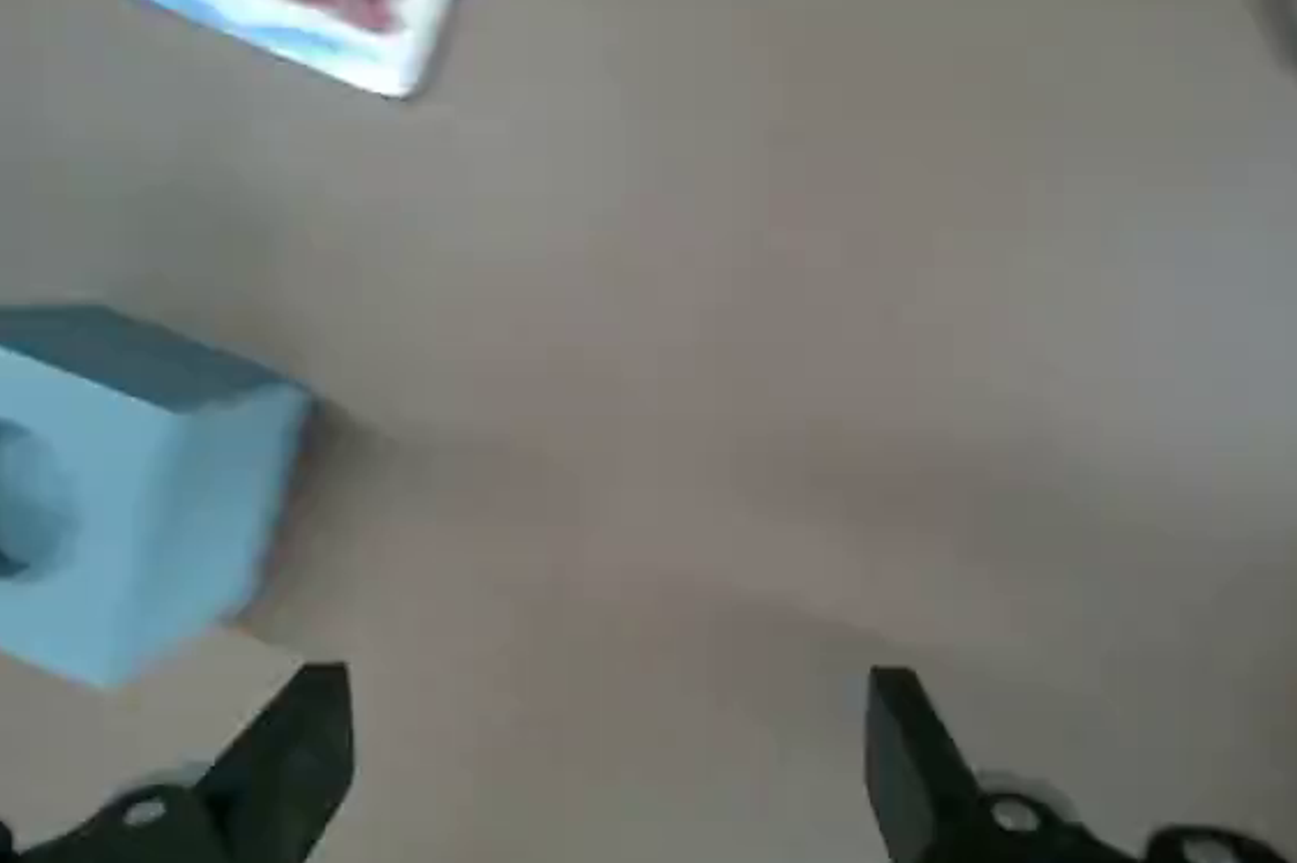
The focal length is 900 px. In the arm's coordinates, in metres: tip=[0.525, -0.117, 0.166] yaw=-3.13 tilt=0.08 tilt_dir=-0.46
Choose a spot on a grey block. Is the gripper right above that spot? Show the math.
Grey block: at (79, 485)
Going straight down, the gripper lands at: (679, 488)
Gap right in the image ≈ -0.172 m
Gap up in the image ≈ 0.014 m
Image right, in the arm's axes = (cos(yaw), sin(yaw)) = (cos(-3.13), sin(-3.13)) = (-1.000, -0.012)
Image up, in the arm's axes = (-sin(yaw), cos(yaw)) = (0.012, -1.000)
Move = gap right × image right + gap up × image up = -0.172 × (-1.000, -0.012) + 0.014 × (0.012, -1.000) = (0.172, -0.012) m
Target = tip + move = (0.525, -0.117) + (0.172, -0.012) = (0.697, -0.129) m
Distance to move = √(0.172² + (-0.012)²) = 0.172 m
Lined up (within 0.02 m)? 0.172 ≥ 0.02, so no
